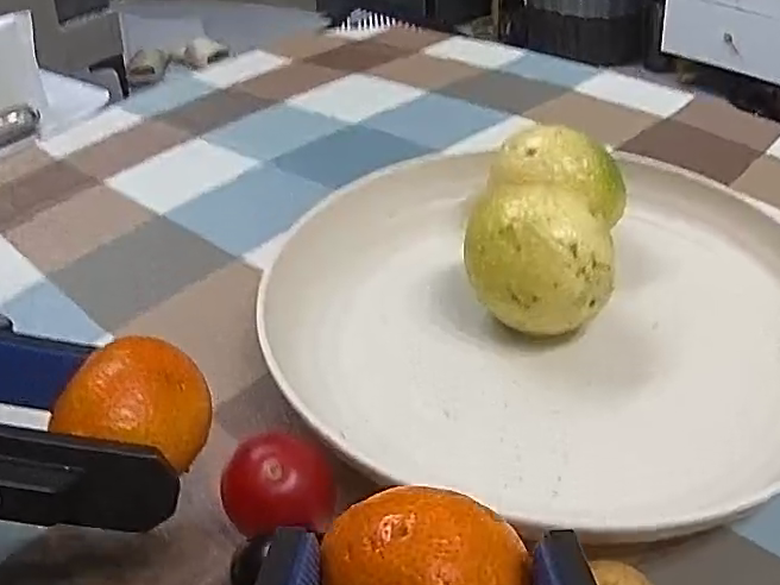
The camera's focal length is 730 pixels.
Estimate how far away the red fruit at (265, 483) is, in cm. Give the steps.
Real size ≈ 2.9 cm
Edges: (219, 489), (334, 475)
Size in pixels = √((334 − 219)² + (489 − 475)²) = 116 px
Depth = focal length × real size ÷ size in pixels = 730 × 2.9 ÷ 116 = 18.2 cm
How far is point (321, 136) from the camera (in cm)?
39.5
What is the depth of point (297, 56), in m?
0.53
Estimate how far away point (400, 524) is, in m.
0.12
